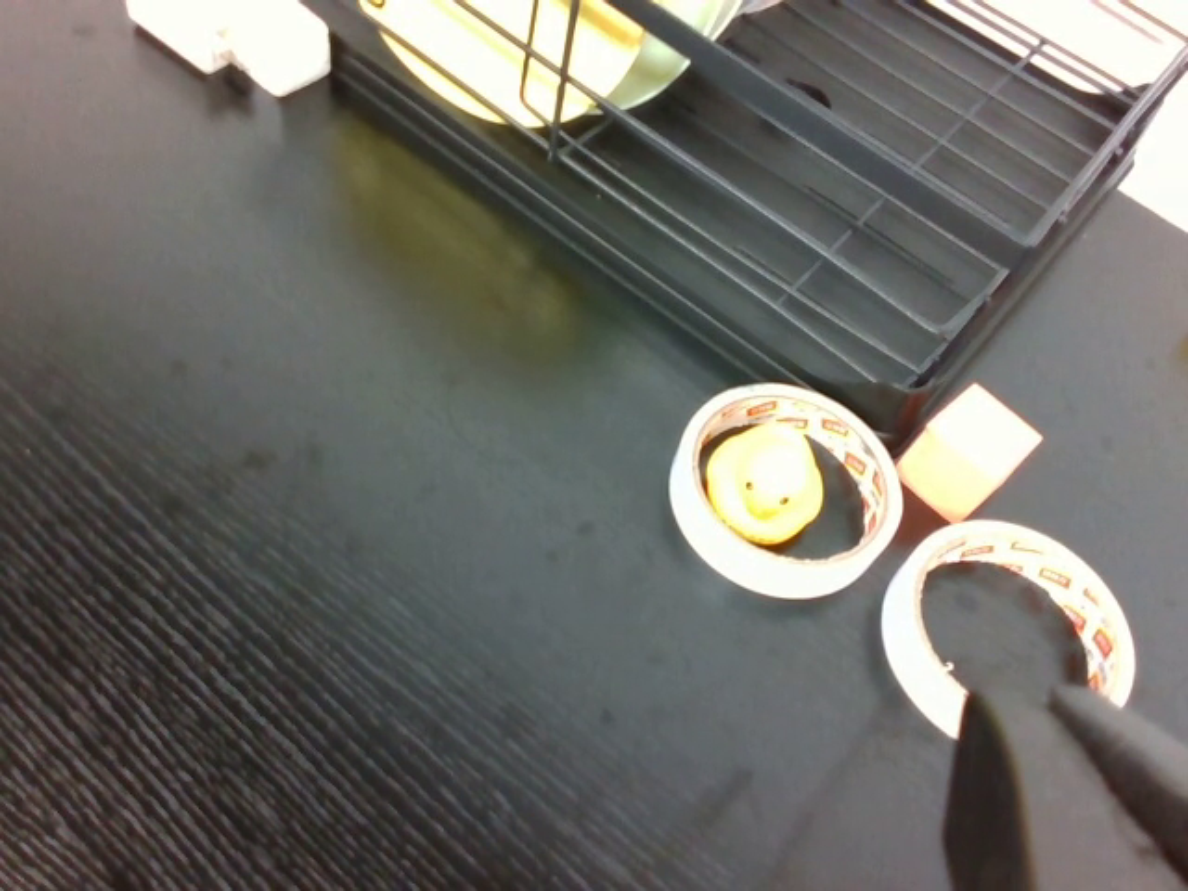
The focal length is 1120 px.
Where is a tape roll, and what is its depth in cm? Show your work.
Position in the image: (769, 574)
Edges: (691, 422), (876, 560)
Span in pixels = √((876 − 691)² + (560 − 422)²) = 231 px
Actual span ≈ 9.1 cm
Depth = focal length × actual span / span in pixels = 1120 × 9.1 / 231 = 44.1 cm
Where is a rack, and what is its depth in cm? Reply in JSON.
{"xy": [839, 240], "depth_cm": 53.7}
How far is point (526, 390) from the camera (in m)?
0.474
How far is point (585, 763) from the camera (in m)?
0.393
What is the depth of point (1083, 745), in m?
0.100
